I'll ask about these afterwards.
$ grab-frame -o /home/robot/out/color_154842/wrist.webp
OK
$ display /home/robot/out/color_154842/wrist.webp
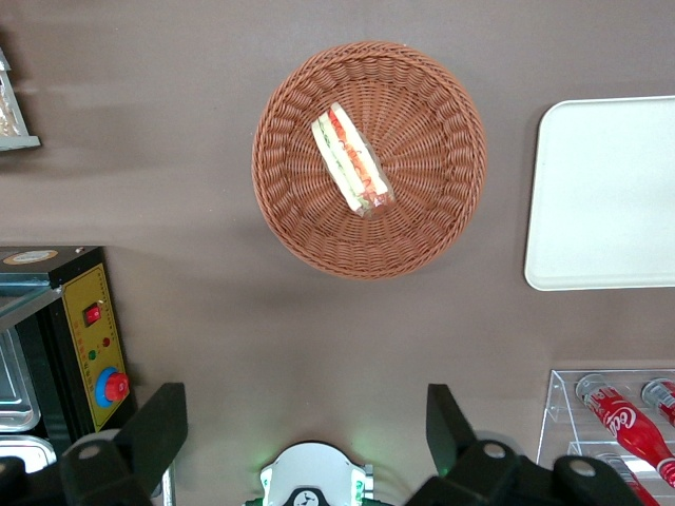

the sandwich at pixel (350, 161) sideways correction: 0.026 m right
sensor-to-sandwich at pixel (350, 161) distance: 0.465 m
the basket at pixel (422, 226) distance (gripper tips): 0.436 m
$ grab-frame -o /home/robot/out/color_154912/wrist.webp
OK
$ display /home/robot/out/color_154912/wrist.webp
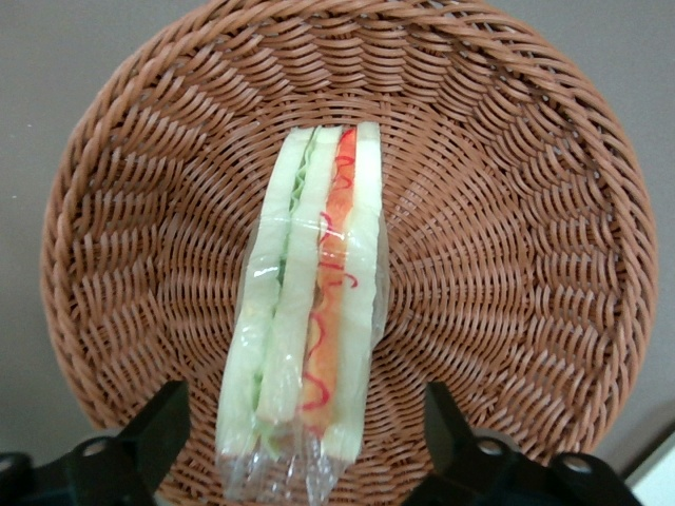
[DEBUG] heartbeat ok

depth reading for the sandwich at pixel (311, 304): 0.142 m
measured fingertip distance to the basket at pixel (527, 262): 0.145 m
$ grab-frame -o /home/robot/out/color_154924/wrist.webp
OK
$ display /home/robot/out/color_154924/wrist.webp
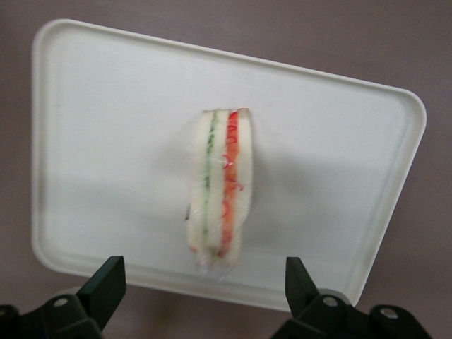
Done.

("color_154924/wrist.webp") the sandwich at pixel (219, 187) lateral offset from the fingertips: 0.006 m right
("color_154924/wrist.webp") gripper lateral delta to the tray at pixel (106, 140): 0.114 m left
